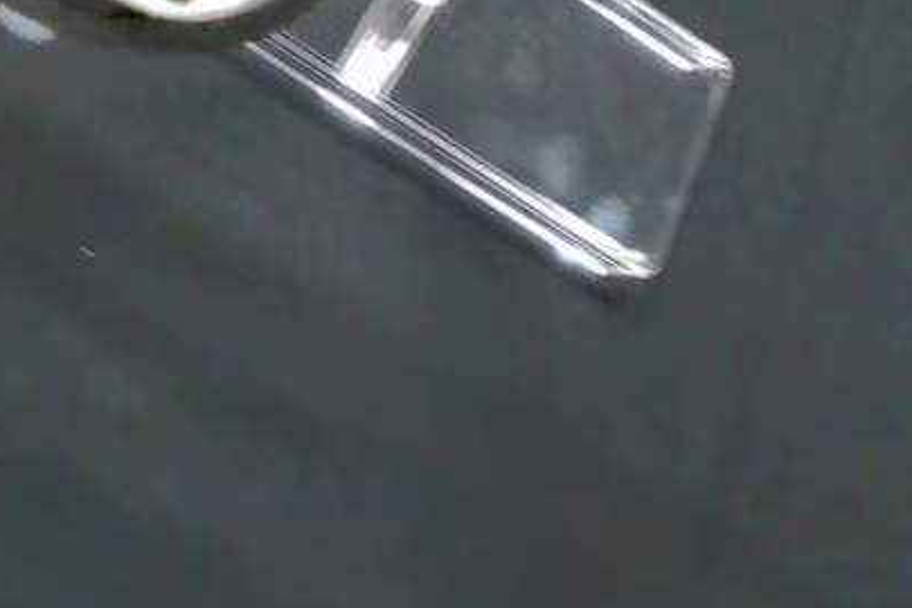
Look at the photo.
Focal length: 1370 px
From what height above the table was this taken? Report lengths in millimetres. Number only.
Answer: 297
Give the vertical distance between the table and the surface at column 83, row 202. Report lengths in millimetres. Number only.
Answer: 0
